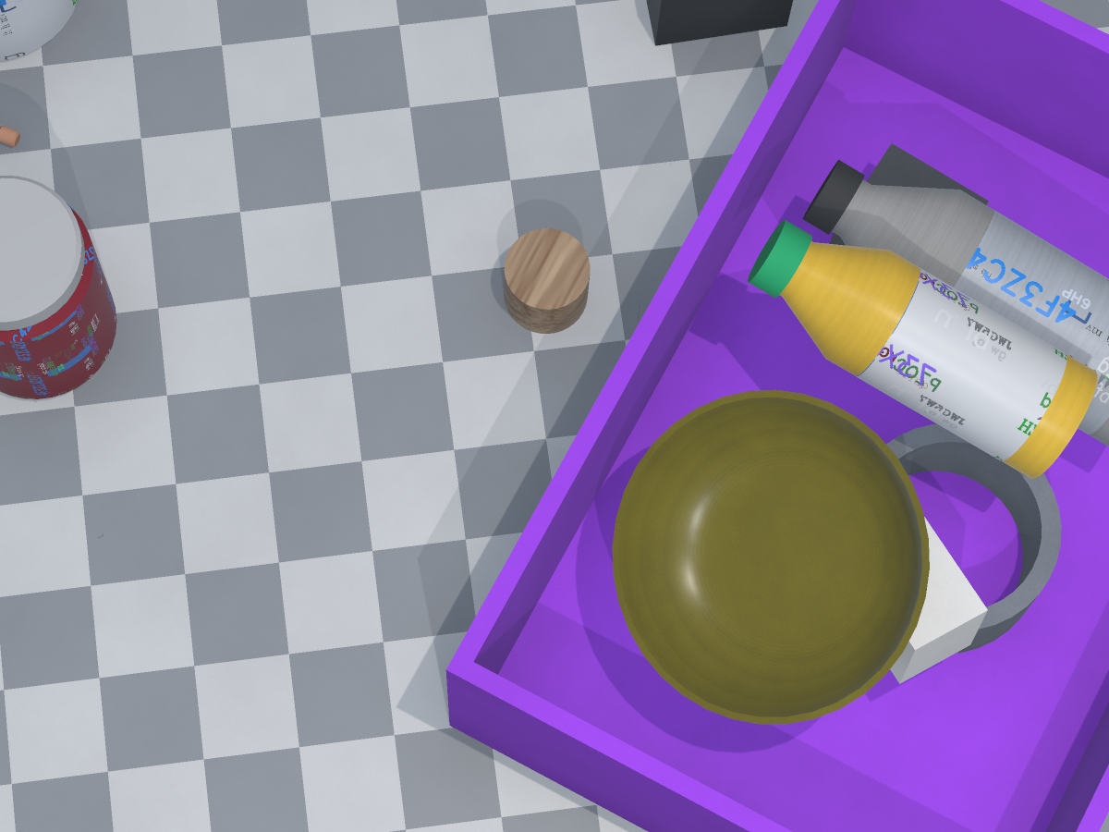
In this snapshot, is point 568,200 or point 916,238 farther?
point 568,200

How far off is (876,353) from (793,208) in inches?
7.11

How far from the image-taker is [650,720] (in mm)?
1321

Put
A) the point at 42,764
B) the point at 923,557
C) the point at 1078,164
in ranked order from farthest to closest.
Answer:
the point at 1078,164, the point at 42,764, the point at 923,557

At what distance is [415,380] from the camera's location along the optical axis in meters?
1.367

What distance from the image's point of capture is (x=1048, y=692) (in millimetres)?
1329

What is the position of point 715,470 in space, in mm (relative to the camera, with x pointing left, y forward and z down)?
(-68, 1262, 23)

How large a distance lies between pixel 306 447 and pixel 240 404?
0.119ft

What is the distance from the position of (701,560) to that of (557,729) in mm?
111

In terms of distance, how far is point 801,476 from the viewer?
1.252 m

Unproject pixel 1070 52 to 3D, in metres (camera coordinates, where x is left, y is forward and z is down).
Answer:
(-0.225, 1.306, -0.158)

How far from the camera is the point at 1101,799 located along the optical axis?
3.930 feet

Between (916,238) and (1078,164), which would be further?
(1078,164)

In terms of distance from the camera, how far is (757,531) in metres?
1.260

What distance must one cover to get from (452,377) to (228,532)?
123 mm

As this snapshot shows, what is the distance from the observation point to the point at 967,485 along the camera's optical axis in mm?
1355

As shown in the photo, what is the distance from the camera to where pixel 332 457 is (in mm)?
1356
